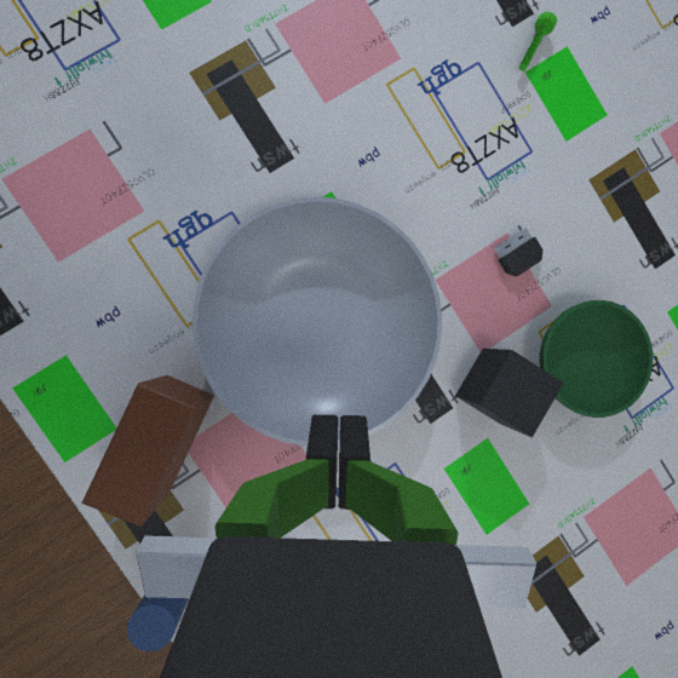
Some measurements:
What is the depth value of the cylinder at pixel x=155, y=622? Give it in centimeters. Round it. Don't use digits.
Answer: twenty-two centimetres
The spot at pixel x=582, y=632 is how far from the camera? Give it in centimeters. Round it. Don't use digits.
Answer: thirty-one centimetres
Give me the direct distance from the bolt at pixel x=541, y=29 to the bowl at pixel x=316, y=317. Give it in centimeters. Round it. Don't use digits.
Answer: twenty-seven centimetres
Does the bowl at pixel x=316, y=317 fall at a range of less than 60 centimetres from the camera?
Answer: yep
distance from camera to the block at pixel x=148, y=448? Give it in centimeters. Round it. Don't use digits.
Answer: twenty-three centimetres
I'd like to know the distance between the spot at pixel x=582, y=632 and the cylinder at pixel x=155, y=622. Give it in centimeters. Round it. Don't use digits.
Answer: thirty-one centimetres
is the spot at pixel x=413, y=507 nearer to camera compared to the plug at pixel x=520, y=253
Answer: yep
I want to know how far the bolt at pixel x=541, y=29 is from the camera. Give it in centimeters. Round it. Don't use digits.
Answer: twenty-nine centimetres
